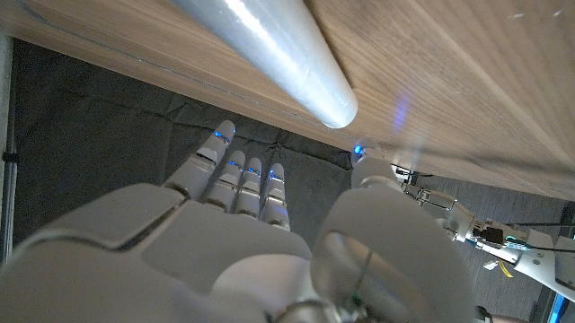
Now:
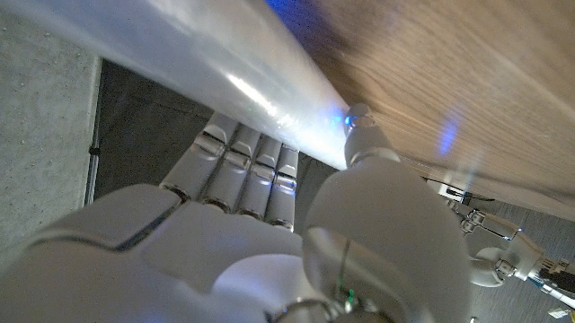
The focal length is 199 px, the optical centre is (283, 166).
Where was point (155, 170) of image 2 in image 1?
[98, 175]
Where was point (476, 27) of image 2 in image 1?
out of view
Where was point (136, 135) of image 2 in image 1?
[69, 136]
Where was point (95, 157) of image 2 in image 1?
[13, 165]
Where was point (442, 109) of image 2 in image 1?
[387, 74]
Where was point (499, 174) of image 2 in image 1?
[438, 147]
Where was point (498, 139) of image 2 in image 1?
[435, 104]
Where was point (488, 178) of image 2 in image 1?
[430, 153]
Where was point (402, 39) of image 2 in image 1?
out of view
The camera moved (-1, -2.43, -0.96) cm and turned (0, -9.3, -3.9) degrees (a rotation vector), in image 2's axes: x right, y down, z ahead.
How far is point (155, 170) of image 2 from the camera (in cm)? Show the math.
Same point in image 1: (98, 175)
Lens distortion: small
Without the rotation = (98, 175) rotated by (0, 9.3, 3.9) degrees = (151, 164)
Parallax in y = 164 - 170 = -6 px, too small to triangulate
Estimated depth: about 74.4 cm
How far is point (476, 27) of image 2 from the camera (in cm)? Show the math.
Same point in image 1: out of view, so can't triangulate
Estimated depth: about 8.4 cm
